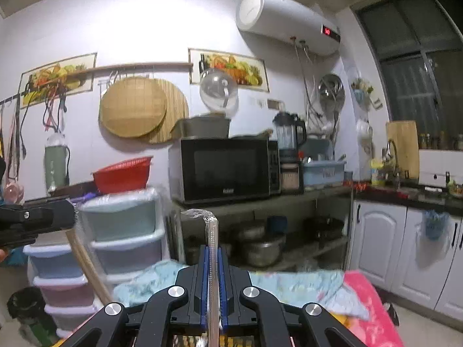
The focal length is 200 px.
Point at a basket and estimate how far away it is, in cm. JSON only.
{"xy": [127, 175], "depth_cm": 74.6}
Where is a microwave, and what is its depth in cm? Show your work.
Location: (207, 169)
Edge pixels: (224, 138), (224, 201)
Size in pixels = 201 − 138 = 63 px
Physical size ≈ 26.2 cm
Depth = focal length × physical size / size in pixels = 200 × 26.2 / 63 = 83.2 cm
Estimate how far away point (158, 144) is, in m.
1.073
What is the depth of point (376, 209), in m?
0.990
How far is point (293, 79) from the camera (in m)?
1.327
